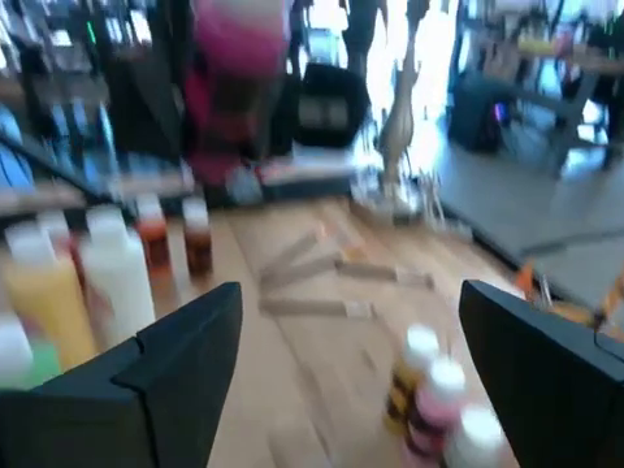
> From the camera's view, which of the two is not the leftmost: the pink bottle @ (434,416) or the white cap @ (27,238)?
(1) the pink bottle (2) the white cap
1
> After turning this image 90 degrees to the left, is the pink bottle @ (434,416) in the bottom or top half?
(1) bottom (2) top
2
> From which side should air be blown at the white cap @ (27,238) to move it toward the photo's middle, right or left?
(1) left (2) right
1
